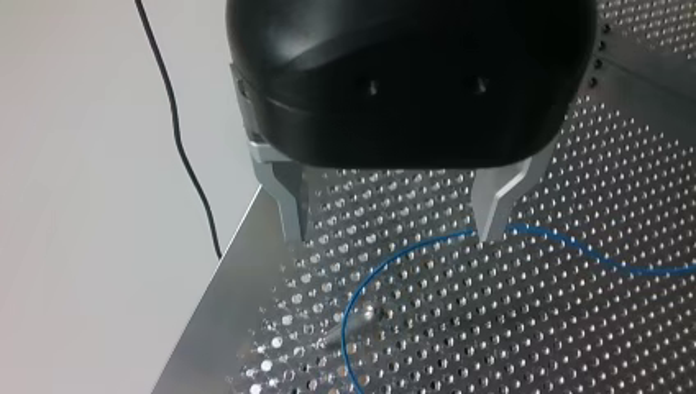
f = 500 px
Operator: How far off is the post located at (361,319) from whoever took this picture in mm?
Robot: It's about 437 millimeters away.
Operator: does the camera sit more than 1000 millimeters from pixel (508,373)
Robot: No.
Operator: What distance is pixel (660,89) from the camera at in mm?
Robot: 609 millimeters.
